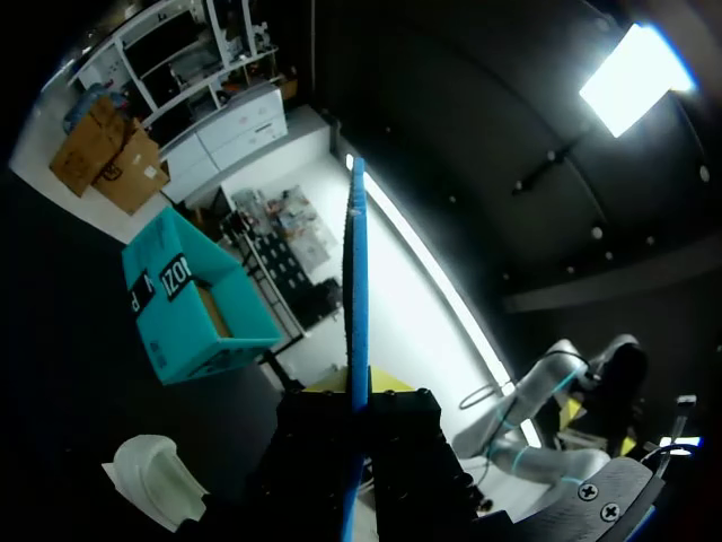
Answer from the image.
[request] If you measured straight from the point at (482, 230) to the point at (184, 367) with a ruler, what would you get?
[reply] It's about 327.0 centimeters.
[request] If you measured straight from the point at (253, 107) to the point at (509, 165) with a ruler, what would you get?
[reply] It's about 289.9 centimeters.
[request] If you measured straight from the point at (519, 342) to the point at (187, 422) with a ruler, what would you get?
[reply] It's about 394.0 centimeters.
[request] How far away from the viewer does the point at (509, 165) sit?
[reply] Close to 190.2 centimeters.
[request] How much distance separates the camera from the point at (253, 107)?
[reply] The depth is 203.8 centimeters.
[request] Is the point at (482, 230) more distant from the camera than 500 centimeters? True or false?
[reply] False.
